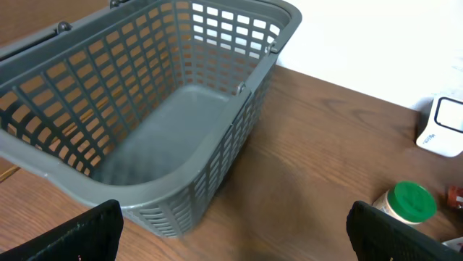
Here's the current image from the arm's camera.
Input: If the robot turns its camera a little to the left, does the green lid move toward the middle of the view?
Output: no
Input: Compared with the spot now at the image centre, does the green lid slip out of the picture later or earlier when the camera turns right?
Output: later
